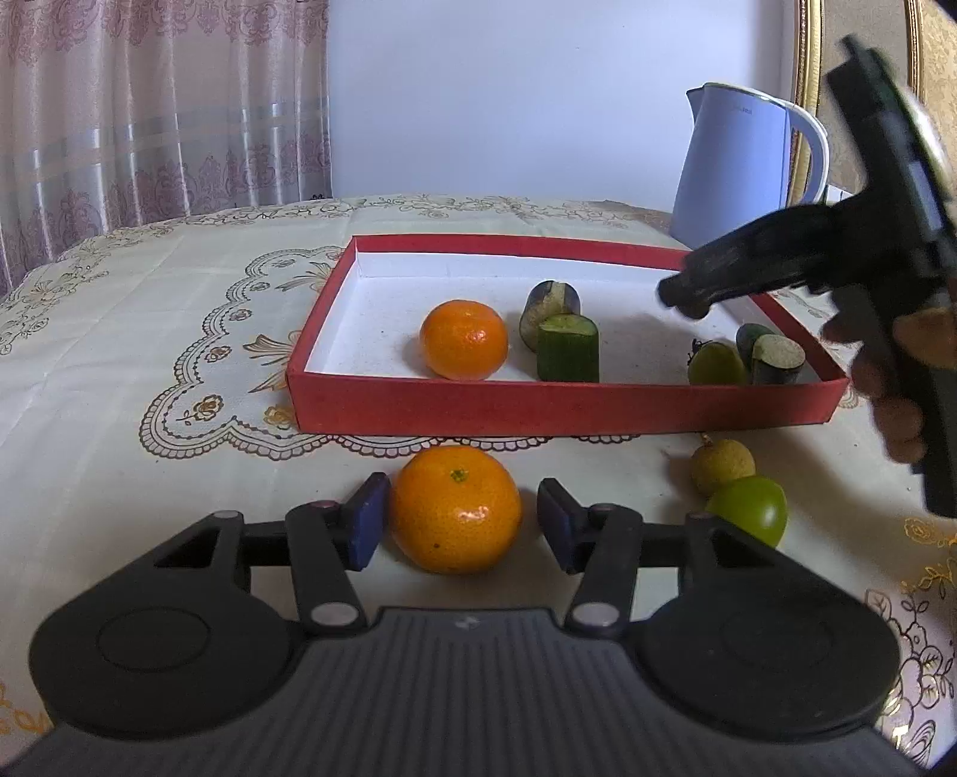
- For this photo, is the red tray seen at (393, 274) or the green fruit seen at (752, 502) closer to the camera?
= green fruit
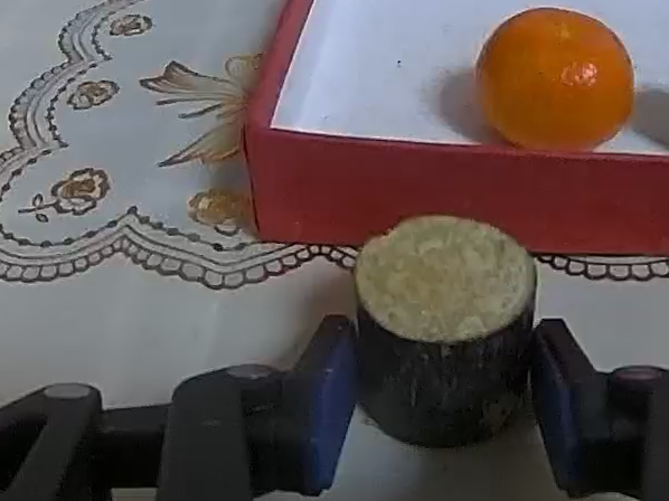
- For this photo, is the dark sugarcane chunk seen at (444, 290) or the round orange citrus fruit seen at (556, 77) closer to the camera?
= dark sugarcane chunk
